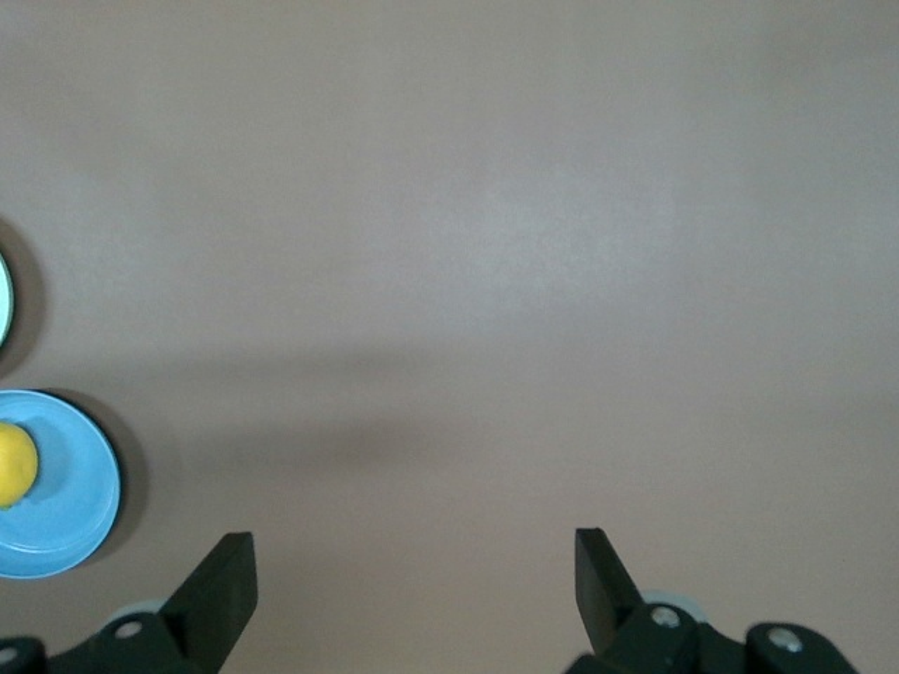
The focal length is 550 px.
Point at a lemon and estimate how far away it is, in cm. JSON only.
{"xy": [11, 465], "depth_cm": 53.9}
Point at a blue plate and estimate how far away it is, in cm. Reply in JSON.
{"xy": [70, 521], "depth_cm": 57.9}
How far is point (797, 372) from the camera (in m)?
0.578
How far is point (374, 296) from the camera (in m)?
0.568
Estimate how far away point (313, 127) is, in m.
0.551
